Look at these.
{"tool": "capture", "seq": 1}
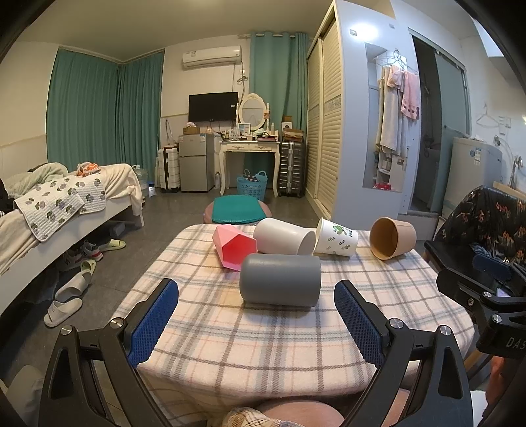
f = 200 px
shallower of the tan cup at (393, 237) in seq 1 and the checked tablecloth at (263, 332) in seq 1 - the checked tablecloth
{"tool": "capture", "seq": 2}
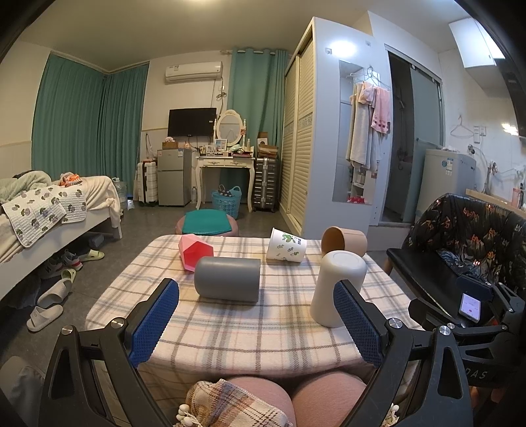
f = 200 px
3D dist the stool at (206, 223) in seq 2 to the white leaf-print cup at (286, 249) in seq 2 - 450 millimetres
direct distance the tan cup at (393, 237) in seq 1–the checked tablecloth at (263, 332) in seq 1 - 376 millimetres
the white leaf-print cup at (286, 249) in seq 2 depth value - 422 millimetres
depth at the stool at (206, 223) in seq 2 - 784 millimetres
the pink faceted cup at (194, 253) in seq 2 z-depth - 372 millimetres
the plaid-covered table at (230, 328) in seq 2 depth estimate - 258 millimetres
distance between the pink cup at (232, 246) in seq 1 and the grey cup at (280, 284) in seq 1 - 115 millimetres
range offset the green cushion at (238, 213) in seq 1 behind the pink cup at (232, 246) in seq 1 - 378 millimetres
